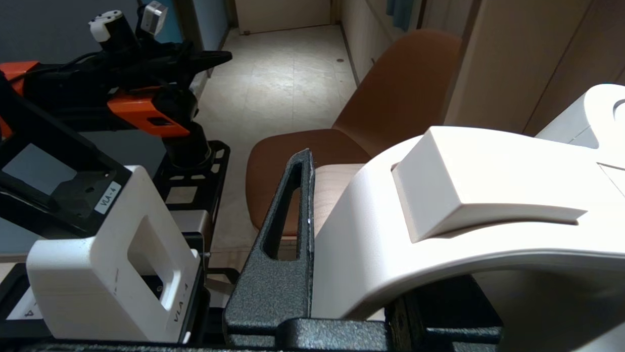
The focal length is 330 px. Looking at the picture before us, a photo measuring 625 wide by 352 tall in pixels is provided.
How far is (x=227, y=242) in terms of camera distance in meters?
1.421

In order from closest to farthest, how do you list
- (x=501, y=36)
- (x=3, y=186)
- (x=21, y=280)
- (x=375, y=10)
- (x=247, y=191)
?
(x=3, y=186) < (x=501, y=36) < (x=21, y=280) < (x=247, y=191) < (x=375, y=10)

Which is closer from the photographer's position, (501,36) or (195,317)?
(501,36)

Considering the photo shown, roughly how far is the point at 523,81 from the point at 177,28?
2495mm

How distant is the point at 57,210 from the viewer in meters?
0.299

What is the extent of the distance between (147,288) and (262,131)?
173.5 centimetres

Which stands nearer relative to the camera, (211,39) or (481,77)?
(481,77)

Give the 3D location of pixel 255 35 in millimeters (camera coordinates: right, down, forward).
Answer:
(-615, -1550, 3576)

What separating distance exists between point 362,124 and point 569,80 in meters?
0.634

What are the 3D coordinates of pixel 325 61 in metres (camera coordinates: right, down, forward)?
(0.122, -1.037, 2.948)

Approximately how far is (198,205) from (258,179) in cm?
32.1

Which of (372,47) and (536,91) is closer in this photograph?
(536,91)

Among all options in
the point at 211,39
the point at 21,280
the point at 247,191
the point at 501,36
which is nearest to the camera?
the point at 501,36

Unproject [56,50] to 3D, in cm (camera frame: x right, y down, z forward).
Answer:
(-73.0, -35.9, 93.3)

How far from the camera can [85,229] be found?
1.025 feet

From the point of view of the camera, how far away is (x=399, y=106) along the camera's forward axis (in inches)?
35.84

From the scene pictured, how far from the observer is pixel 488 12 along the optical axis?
38.9 centimetres

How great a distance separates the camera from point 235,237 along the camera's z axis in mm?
1435

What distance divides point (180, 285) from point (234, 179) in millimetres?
1254

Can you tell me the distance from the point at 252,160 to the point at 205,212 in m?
0.413

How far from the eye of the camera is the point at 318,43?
130.97 inches

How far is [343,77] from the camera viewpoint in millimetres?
2678

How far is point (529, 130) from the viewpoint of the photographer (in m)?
0.515
